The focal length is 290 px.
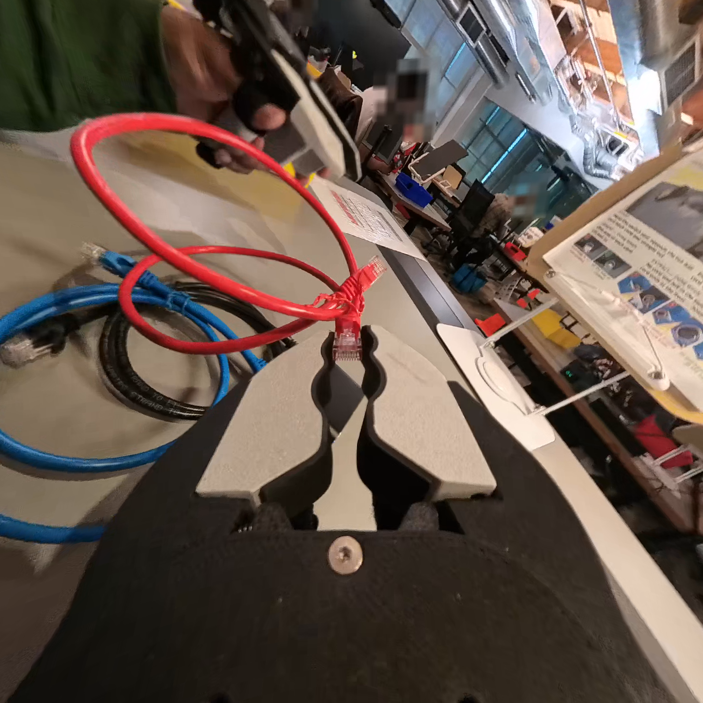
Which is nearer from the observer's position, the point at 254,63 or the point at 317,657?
the point at 317,657

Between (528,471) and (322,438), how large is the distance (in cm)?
4.9

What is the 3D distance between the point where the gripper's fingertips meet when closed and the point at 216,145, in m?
0.253

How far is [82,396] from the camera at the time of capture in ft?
0.524

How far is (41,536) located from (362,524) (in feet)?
0.535

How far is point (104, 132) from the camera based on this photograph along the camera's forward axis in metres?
0.099

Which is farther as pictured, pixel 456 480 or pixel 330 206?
pixel 330 206

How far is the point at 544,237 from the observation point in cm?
49.2

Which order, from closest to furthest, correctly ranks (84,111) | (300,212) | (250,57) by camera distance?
(250,57), (84,111), (300,212)

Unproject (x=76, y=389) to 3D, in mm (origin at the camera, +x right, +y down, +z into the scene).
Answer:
(-149, 21, 160)

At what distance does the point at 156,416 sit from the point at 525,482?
0.188m

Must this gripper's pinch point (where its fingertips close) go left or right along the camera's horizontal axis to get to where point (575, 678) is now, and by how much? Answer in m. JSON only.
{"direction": "right", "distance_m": 0.030}

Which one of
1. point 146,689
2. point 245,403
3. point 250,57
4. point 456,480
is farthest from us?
point 250,57

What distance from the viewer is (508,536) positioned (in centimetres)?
5.6

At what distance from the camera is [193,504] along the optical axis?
0.201 ft

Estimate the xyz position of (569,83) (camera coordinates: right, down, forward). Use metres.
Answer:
(3.655, -4.503, 4.952)

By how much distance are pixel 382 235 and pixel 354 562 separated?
663 mm

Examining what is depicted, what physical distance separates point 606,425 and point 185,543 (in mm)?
1737

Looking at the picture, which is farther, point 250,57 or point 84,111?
point 84,111

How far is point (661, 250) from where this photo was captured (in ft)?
1.286

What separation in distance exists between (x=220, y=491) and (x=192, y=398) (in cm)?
14.9

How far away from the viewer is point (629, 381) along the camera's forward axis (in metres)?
1.680

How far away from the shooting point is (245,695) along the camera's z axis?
3.7 cm

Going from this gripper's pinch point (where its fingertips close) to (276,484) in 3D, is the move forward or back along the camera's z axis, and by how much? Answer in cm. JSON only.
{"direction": "back", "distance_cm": 7.9}

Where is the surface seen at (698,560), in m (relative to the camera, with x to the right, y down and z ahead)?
(1.343, 0.807, 1.141)

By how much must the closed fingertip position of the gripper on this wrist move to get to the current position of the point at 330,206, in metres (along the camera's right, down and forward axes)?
(-0.039, -0.274, 0.431)

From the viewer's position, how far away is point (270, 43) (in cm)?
21.9
